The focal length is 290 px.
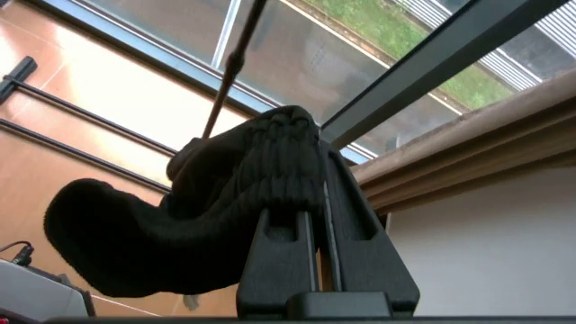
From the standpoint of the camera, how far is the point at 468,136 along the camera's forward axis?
0.88m

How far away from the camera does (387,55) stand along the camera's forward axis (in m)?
1.07

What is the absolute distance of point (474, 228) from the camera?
1.07 meters

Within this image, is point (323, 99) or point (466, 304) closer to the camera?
point (466, 304)

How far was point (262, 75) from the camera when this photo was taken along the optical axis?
1360mm

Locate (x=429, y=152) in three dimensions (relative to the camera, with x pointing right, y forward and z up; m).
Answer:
(0.496, 1.005, 0.035)

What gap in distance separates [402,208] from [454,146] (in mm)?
543

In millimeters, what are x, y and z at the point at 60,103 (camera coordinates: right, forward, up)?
(-895, 1143, 237)

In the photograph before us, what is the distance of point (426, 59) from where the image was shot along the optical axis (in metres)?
0.92

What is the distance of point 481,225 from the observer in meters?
1.05

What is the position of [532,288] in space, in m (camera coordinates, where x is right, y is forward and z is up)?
(0.707, 0.830, -0.362)

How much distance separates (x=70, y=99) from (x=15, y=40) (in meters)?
0.32

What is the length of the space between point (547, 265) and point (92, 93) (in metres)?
1.70

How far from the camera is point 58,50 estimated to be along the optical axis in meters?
1.21

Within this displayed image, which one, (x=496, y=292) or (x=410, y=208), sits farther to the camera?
(x=410, y=208)

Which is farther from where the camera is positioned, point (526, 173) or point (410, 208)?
point (410, 208)

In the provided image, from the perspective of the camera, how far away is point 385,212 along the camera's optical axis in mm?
1517

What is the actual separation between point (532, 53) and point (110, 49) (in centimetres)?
157.9

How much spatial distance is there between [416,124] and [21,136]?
156.3 centimetres

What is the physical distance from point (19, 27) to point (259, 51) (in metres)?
0.98

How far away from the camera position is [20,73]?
3.623 feet
